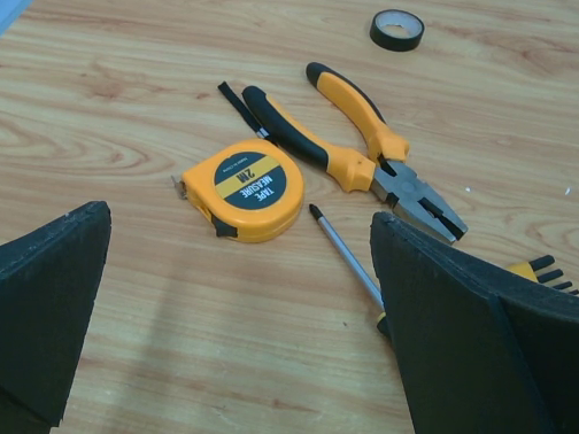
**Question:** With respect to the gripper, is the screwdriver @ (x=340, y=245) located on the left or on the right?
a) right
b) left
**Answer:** a)

